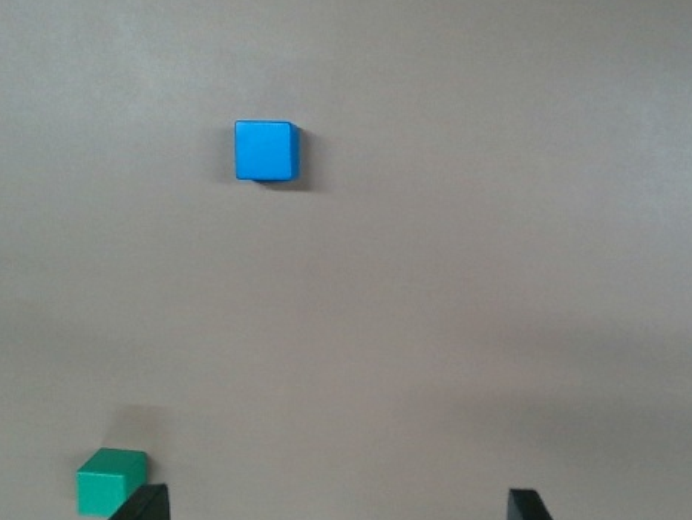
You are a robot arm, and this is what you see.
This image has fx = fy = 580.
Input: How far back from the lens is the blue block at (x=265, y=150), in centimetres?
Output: The depth is 50.9 centimetres.
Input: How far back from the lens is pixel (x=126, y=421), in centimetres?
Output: The depth is 60.3 centimetres.
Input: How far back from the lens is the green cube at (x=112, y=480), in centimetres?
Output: The depth is 56.9 centimetres.
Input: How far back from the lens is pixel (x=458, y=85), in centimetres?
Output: The depth is 53.1 centimetres.
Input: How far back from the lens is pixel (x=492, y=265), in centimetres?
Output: The depth is 55.2 centimetres.
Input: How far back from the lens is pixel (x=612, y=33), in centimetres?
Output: The depth is 51.4 centimetres.
